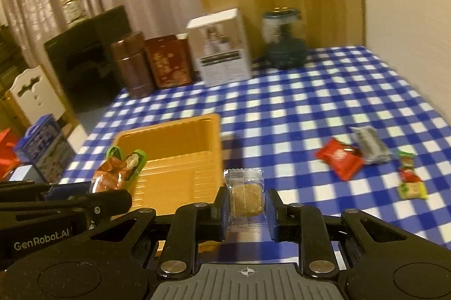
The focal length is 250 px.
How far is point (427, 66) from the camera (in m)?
0.43
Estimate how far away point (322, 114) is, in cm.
49.7
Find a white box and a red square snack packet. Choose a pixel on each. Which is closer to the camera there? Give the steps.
White box: at (217, 36), depth ≈ 60.8 cm
Red square snack packet: at (344, 158), depth ≈ 36.3 cm
Comparison: 36.3 < 60.8
Closer to the camera: red square snack packet
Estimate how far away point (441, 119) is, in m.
0.40
